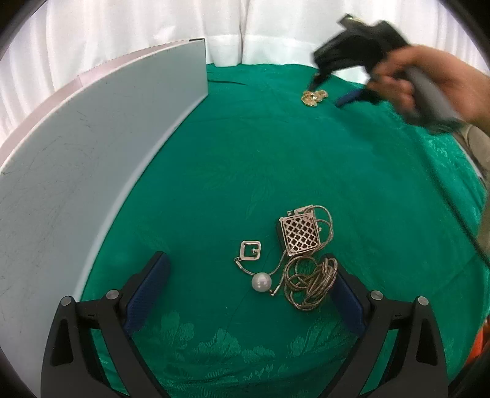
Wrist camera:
Range to the flat grey board located at (91, 159) in centimeters?

Looks like 9.4 cm.

Let's figure out how wide the small square buckle is. Use centimeters.

It's about 1.3 cm across.

Locate the square lattice pendant with one point.

(298, 235)

Find a round white pearl. Give the pixel, then the depth in centimeters.

(261, 282), 9.7 cm

